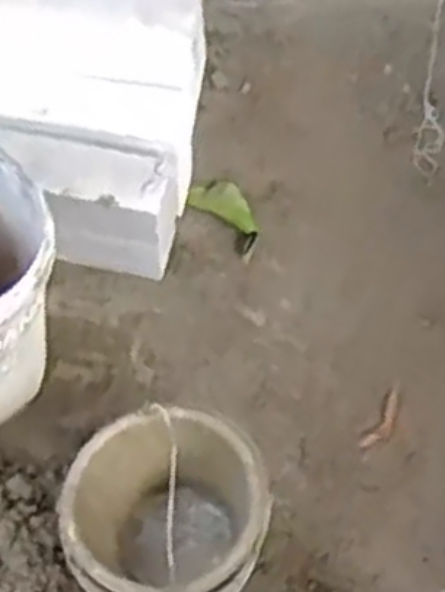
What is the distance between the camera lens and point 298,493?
1444 mm

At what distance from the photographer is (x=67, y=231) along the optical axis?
1509mm

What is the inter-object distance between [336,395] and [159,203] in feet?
1.31

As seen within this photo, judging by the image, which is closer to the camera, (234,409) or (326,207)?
(234,409)

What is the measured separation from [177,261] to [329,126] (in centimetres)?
34.9

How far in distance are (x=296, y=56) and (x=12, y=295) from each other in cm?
80.1

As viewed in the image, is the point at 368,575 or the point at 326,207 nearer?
the point at 368,575

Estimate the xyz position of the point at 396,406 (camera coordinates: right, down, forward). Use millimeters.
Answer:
(265, 169, 1504)

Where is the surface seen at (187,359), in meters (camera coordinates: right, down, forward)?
(-0.055, 0.101, 1.551)

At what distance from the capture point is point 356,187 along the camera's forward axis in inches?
67.53

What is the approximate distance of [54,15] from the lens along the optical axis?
1.53 meters

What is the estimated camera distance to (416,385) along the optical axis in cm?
153.3

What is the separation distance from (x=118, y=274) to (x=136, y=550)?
0.46 meters

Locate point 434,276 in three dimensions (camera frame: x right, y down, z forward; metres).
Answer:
(0.364, -0.032, 1.723)

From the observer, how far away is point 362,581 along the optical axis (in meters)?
1.41

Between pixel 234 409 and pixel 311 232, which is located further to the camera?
pixel 311 232

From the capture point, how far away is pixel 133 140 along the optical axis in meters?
1.48

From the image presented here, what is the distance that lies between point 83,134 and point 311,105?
413mm

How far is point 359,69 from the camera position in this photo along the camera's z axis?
1720 millimetres

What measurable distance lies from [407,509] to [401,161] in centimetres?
61.2

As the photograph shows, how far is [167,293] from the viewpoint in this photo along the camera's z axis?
1.58m
